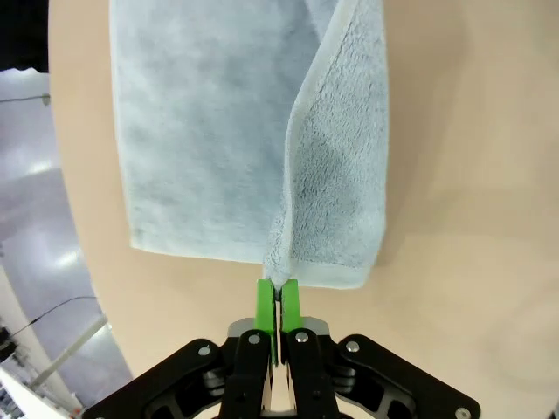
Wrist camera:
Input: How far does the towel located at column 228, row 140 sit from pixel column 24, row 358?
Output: Around 4.652 m
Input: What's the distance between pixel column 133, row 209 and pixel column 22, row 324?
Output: Around 3.575 m
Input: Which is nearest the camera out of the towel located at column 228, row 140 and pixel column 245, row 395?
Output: Pixel column 245, row 395
